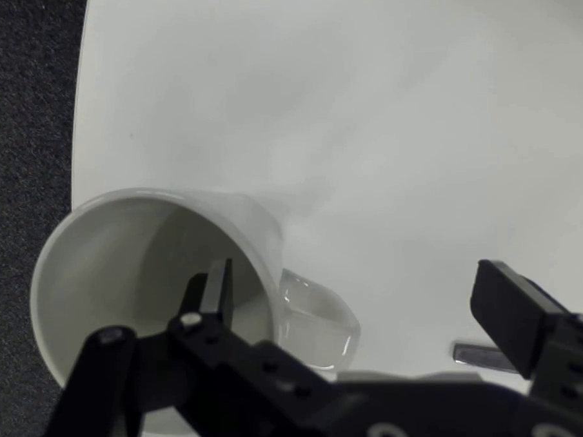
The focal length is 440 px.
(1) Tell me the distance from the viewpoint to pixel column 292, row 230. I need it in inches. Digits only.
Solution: 9.6
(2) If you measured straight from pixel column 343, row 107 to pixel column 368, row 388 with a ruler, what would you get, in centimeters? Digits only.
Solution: 17.0
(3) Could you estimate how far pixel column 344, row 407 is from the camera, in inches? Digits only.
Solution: 3.1
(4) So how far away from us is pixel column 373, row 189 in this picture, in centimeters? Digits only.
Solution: 23.6
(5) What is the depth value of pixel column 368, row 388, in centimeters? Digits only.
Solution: 8.7
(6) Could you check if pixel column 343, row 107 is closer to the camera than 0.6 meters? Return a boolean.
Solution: true
